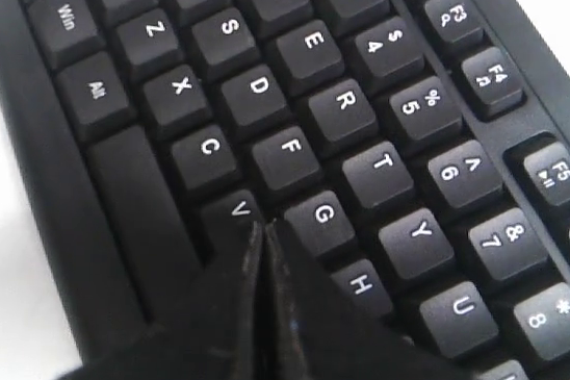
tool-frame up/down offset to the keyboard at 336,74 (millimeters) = 42 up
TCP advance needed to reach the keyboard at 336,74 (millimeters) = 38
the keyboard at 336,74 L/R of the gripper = right
